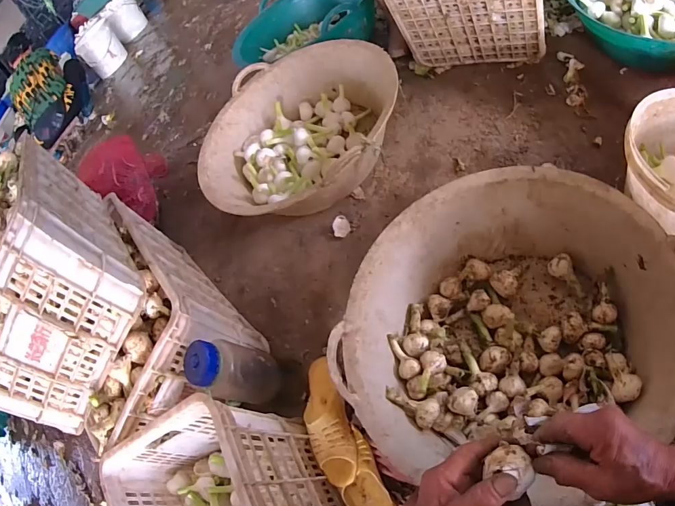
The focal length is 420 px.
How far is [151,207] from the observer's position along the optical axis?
1114 millimetres

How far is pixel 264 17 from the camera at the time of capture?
143.1 cm

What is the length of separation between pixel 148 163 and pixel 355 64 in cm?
101.0

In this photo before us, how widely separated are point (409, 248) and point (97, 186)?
89.3 centimetres

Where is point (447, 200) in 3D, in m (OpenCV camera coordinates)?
(0.183, -0.088, 0.676)

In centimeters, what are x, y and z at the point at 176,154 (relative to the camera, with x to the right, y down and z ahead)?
(-65.1, -36.9, 151.2)

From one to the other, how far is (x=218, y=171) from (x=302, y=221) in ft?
0.908

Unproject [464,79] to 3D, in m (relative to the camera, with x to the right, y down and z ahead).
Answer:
(0.315, -0.469, 1.011)

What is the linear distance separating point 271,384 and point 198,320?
17.5 cm

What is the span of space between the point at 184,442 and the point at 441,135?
2.824 feet

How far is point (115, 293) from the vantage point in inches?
24.44

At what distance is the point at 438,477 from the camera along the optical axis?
0.304 meters

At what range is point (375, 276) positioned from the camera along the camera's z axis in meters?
0.675

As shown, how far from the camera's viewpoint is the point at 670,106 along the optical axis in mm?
507

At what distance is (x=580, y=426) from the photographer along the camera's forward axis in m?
0.253

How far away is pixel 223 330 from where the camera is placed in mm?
776

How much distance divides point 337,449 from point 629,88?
1.051 meters

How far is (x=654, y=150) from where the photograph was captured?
0.580 meters
